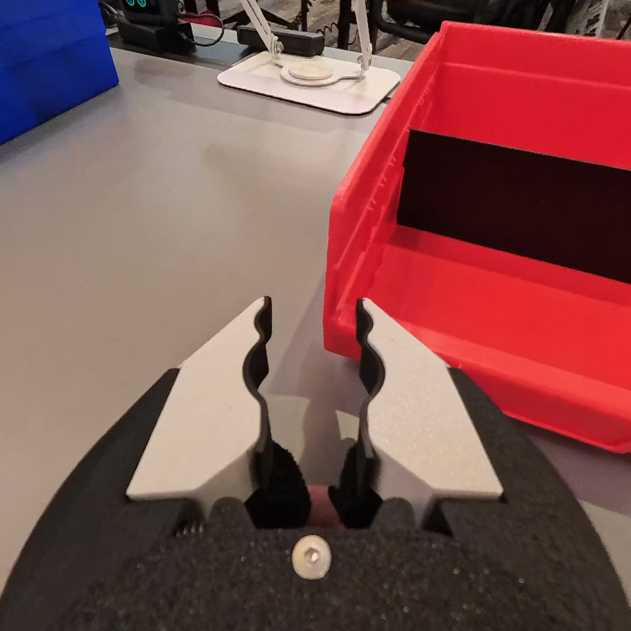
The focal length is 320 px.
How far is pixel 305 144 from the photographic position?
366mm

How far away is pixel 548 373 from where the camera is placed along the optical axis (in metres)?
0.135

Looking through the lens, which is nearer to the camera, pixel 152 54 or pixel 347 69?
pixel 347 69

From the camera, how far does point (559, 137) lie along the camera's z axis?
30.0 centimetres

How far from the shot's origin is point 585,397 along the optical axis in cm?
12.8

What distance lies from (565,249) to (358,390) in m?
0.186

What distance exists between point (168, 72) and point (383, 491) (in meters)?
0.607

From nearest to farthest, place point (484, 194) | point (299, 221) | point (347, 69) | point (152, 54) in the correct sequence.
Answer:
1. point (484, 194)
2. point (299, 221)
3. point (347, 69)
4. point (152, 54)

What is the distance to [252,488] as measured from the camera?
0.073 m

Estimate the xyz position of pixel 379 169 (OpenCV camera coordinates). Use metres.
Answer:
(0.033, -0.073, 0.169)

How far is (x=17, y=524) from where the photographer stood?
0.141 meters

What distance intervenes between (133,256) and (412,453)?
9.95 inches

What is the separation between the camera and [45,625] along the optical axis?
4.4 cm

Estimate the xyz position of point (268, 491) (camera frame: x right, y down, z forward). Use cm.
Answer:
(-2.2, 8.4, 14.8)

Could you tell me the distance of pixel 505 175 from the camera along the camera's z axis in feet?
0.708

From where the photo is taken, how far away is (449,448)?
0.226 ft

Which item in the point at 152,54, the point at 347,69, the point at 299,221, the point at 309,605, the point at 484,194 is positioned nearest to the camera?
the point at 309,605

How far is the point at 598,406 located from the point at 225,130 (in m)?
0.412

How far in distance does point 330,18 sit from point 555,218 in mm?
4128

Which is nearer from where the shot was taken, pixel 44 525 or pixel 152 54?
pixel 44 525

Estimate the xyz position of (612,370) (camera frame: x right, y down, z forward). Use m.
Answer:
(0.180, 0.034, 0.193)

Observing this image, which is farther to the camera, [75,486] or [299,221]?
[299,221]

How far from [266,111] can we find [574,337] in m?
0.405
